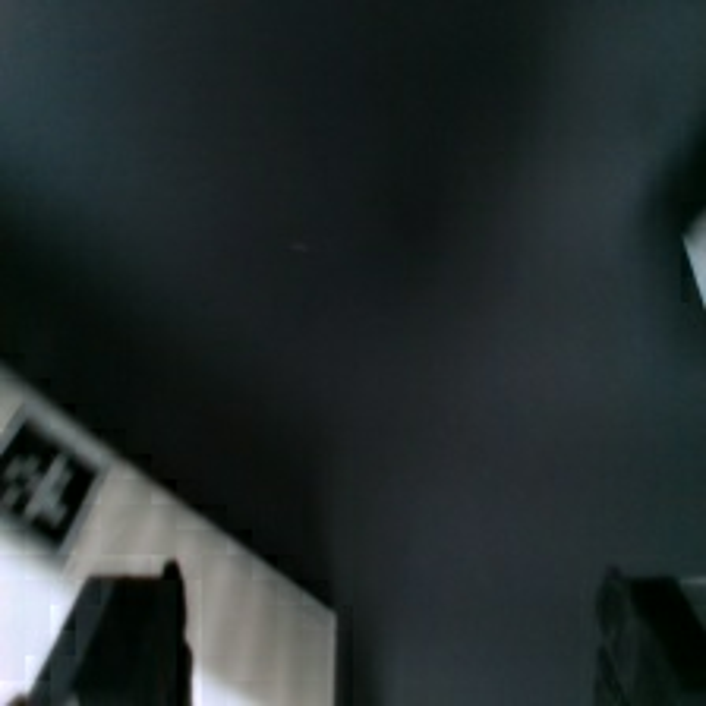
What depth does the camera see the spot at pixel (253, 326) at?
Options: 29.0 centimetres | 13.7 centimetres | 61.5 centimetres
13.7 centimetres
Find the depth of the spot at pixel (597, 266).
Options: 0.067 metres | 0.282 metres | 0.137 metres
0.137 metres
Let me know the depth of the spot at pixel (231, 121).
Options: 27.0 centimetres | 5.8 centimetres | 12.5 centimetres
12.5 centimetres
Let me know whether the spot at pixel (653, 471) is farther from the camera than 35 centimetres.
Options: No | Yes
No
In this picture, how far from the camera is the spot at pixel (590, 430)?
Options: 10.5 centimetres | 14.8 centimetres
14.8 centimetres
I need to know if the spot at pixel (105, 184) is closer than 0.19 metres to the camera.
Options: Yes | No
Yes
